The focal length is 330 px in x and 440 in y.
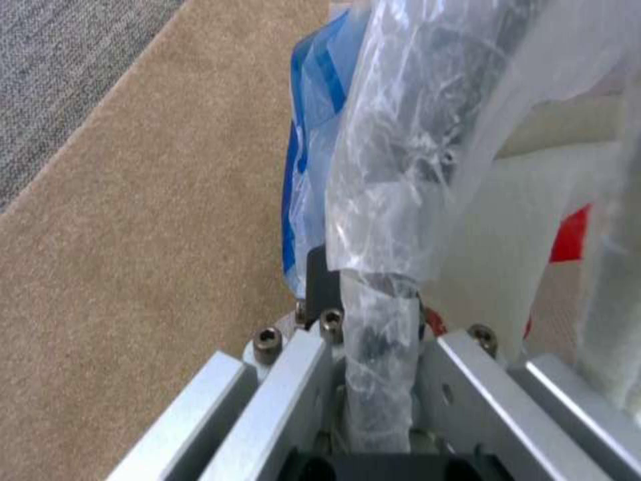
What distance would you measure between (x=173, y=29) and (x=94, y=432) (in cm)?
40.1

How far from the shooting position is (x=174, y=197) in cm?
40.9

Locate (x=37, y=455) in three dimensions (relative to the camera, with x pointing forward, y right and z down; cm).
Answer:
(30.8, -26.9, 15.2)

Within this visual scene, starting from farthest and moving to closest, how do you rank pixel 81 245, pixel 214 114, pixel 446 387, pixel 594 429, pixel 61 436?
pixel 214 114 → pixel 81 245 → pixel 61 436 → pixel 446 387 → pixel 594 429

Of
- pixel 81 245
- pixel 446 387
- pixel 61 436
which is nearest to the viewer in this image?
pixel 446 387

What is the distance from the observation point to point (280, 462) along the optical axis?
2.64 inches

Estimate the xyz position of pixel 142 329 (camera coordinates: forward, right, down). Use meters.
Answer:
(0.362, -0.197, 0.073)

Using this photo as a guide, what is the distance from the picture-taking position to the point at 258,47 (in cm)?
50.7

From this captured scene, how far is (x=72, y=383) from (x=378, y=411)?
366mm

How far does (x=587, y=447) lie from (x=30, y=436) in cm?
42.6

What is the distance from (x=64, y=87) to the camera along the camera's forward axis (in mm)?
418

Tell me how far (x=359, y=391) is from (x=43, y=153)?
1.557 ft

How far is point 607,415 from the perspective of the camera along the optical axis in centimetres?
6.7

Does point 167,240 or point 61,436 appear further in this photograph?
point 167,240

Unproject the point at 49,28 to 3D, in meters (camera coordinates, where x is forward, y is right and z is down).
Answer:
(0.435, -0.363, -0.216)

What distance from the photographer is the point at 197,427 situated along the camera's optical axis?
6.7cm

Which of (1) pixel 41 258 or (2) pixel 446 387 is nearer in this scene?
(2) pixel 446 387

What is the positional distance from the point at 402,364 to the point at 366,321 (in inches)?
0.53

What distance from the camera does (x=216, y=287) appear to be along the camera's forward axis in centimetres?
39.9

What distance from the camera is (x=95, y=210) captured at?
37.5 cm

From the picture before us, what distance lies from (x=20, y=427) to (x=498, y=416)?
41.7 centimetres

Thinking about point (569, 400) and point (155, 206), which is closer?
point (569, 400)

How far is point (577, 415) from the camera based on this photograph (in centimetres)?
6.8
